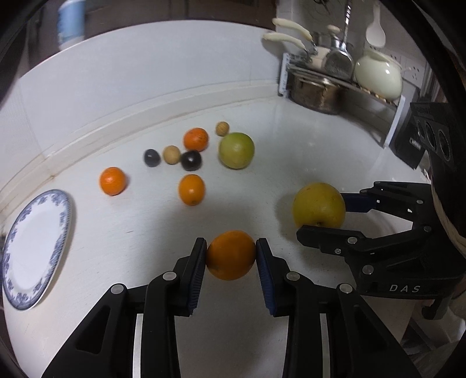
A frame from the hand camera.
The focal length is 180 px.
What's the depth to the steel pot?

16.9 in

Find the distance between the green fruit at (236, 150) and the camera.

8.8 in

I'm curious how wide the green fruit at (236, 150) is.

1.9 in

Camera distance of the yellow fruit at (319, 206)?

5.2 in

